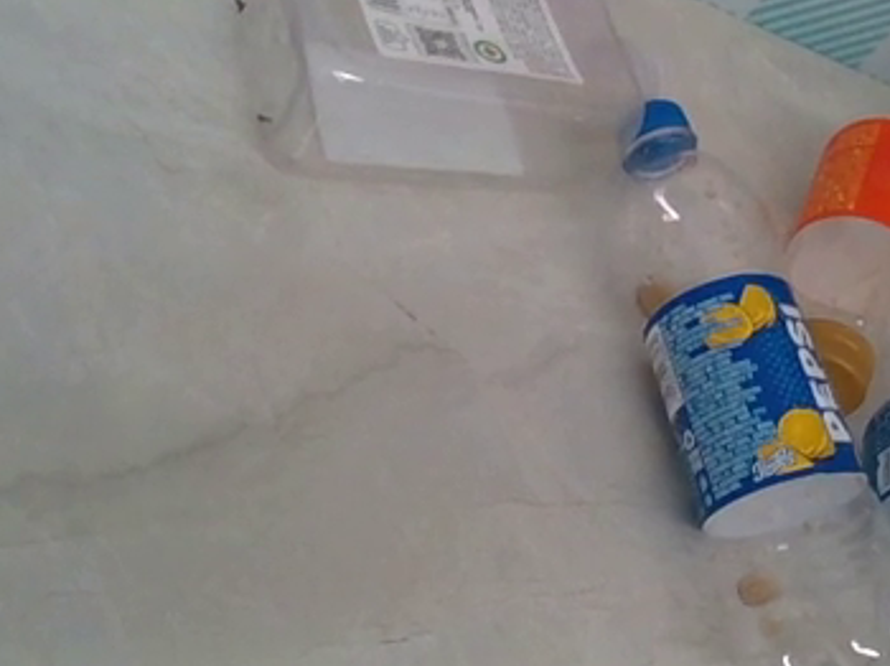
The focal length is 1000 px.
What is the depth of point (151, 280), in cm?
30.3
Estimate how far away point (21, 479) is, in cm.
25.8
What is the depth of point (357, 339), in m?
0.329
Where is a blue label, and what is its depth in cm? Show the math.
Pixel: (756, 420)
Edges: (670, 414), (819, 364)
Size in the image = sqrt((819 - 670)**2 + (414 - 364)**2) = 157 px
Real size ~ 5.4 cm
Depth = focal length * real size / size in the image = 1000 * 5.4 / 157 = 34.4 cm
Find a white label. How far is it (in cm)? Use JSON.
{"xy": [451, 8], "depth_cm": 35.4}
